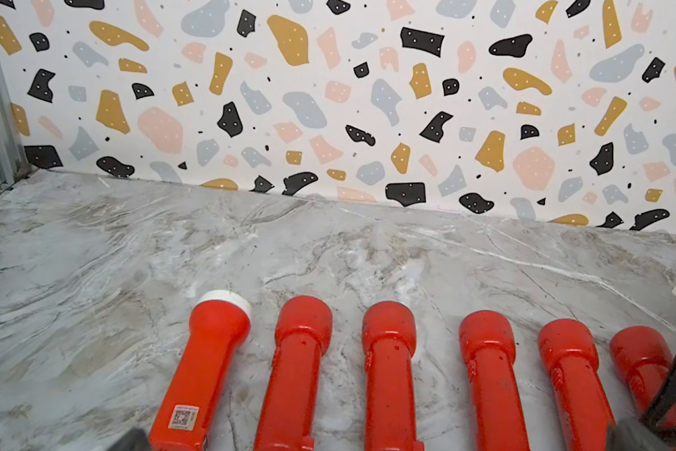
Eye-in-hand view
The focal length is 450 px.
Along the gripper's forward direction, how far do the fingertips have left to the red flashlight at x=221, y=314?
21.0 cm.

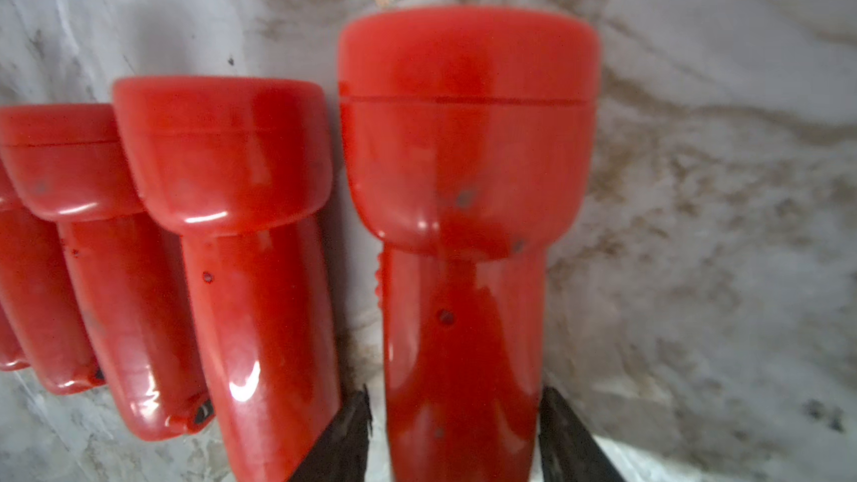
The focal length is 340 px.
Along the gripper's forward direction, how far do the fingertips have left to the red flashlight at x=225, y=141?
0.9 cm.

